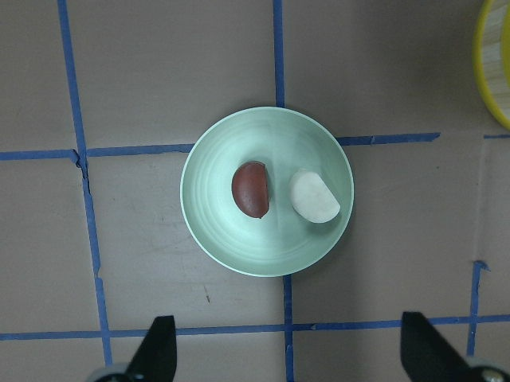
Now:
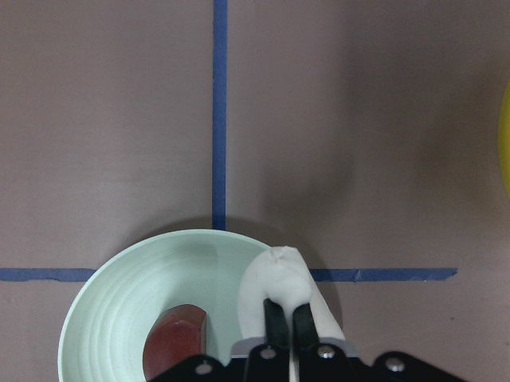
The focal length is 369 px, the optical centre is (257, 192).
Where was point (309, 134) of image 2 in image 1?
[337, 46]
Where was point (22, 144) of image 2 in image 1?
[155, 63]
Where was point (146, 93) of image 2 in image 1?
[231, 25]
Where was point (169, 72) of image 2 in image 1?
[245, 10]
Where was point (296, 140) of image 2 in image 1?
[329, 50]
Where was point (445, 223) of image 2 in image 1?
[430, 101]
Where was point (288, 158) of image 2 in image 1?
[324, 63]
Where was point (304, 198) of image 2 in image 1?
[335, 89]
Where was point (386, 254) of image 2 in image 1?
[391, 124]
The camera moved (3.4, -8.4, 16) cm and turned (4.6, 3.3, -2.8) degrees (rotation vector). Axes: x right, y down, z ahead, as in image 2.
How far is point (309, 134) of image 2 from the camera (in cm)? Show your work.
In image 1: (337, 46)
Lens distortion: small
With the camera's turn undone = (337, 46) rotated by (-4.6, -3.3, 2.8) degrees = (319, 84)
Parallax in y = 84 - 134 = -50 px
Pixels from centre = 84 - 192 = -108 px
Depth = (focal length · move down - pixels from centre · move ahead) / parallax = (369 · (-8.4) - (-108) · 16) / (-50) = (-3099.6 - (-1728)) / (-50) = -1371.6 / (-50) = 27.4 cm
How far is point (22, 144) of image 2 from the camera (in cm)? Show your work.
In image 1: (155, 63)
Lens distortion: small
With the camera's turn undone = (155, 63) rotated by (-4.6, -3.3, 2.8) degrees = (140, 88)
Parallax in x = 140 - 22 = 118 px
Pixels from centre = 140 - 257 = -117 px
Depth = (focal length · move right - pixels from centre · move ahead) / parallax = (369 · 3.4 - (-117) · 16) / 118 = (1254.6 - (-1872)) / 118 = 3126.6 / 118 = 26.5 cm
